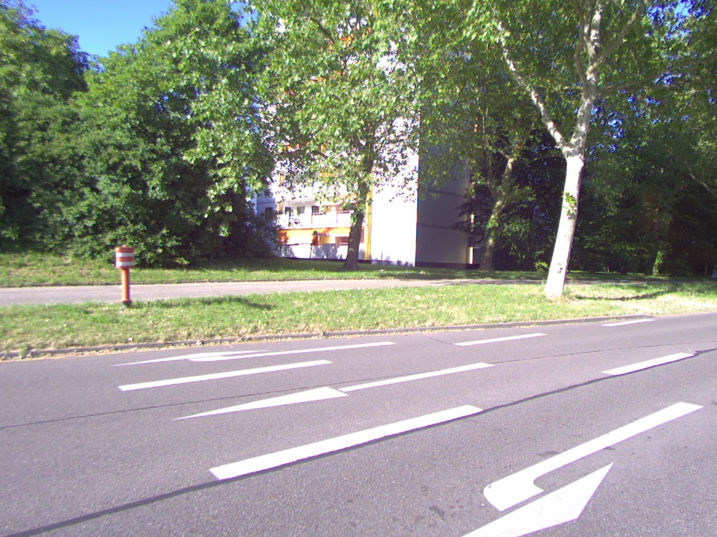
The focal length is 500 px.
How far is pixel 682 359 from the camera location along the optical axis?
8363 mm

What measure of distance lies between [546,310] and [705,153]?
87.9ft

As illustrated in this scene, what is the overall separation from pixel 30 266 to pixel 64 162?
377 centimetres

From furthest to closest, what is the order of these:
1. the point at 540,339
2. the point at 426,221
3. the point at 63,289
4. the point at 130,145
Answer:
the point at 426,221 → the point at 130,145 → the point at 63,289 → the point at 540,339

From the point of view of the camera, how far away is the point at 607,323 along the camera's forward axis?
43.4ft

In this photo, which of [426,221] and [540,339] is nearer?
[540,339]

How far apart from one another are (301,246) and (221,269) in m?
30.6

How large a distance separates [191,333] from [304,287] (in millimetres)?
6186

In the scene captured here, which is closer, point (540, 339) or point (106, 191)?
point (540, 339)

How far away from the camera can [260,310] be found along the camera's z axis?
1119 centimetres

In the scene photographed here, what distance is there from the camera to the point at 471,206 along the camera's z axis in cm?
3711

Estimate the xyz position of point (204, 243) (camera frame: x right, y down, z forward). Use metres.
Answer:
(-5.79, -0.89, 19.15)

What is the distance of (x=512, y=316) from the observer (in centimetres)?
1294

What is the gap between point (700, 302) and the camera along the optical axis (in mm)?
19357

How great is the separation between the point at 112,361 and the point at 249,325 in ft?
9.30

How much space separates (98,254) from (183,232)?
2910 millimetres

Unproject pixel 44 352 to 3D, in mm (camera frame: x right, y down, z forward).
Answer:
(-4806, 1246, 7927)

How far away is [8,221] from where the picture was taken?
1644 cm

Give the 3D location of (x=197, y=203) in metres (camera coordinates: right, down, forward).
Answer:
(-5.81, -2.29, 18.55)

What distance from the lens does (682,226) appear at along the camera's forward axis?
43788 millimetres

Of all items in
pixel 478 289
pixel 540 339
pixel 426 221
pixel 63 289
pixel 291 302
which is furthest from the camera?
pixel 426 221

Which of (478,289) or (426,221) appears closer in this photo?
(478,289)

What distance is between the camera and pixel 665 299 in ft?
63.9
